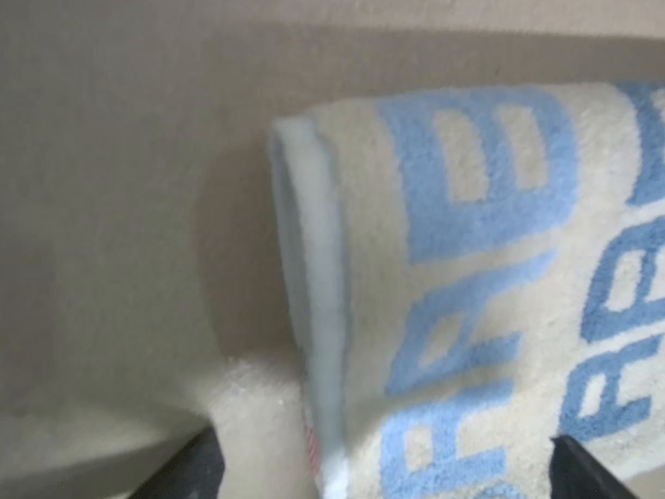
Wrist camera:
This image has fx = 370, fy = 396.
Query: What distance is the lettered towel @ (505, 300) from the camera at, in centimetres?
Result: I'd estimate 8.7 centimetres.
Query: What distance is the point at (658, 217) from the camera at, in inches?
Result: 3.4 inches.
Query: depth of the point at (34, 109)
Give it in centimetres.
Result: Estimated at 7.2 centimetres.
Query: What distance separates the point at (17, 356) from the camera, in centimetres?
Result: About 8.4 centimetres.
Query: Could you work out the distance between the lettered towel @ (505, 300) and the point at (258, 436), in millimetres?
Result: That's roughly 74 millimetres.
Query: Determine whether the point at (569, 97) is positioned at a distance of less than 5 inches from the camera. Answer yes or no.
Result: Yes.
